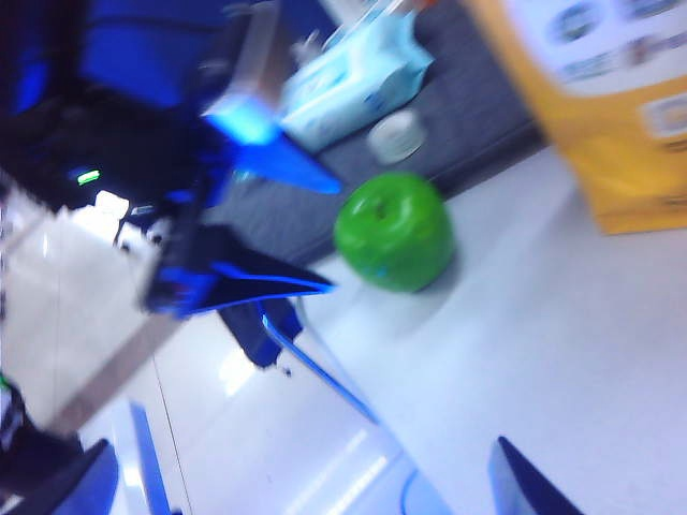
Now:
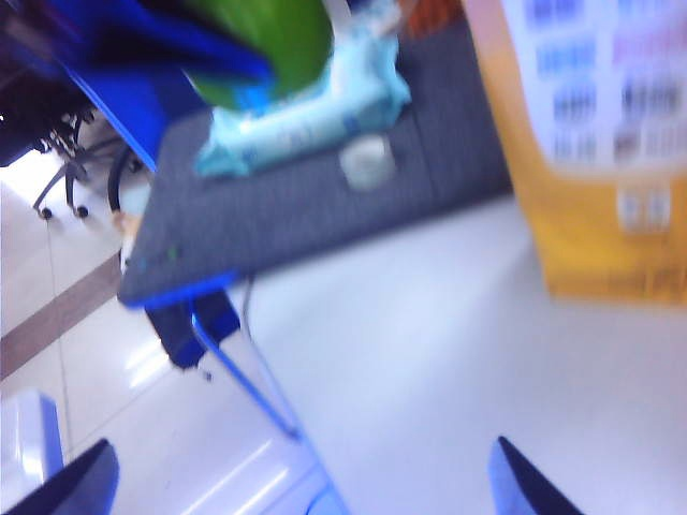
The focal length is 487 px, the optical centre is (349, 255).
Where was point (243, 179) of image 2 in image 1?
hidden
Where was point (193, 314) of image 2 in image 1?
[263, 315]
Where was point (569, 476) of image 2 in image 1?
[642, 416]
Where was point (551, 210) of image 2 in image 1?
[582, 141]
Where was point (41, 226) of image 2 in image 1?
[122, 261]
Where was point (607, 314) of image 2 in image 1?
[666, 243]
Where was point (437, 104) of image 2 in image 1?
[460, 62]
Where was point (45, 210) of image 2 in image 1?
[123, 246]
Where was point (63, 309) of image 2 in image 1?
[153, 330]
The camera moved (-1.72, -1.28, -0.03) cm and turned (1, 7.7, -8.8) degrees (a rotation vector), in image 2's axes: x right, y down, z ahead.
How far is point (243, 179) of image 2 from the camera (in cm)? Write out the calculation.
Match in image 1: hidden, so can't triangulate
Estimated depth ~ 51.7 cm
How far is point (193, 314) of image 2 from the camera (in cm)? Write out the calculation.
Match in image 1: (263, 315)
Lens distortion: small
With the camera's turn undone = (263, 315) rotated by (-1, -7.7, 8.8) degrees = (184, 306)
Parallax in x = 184 - 193 = -9 px, too small to triangulate
Estimated depth ~ 94.8 cm
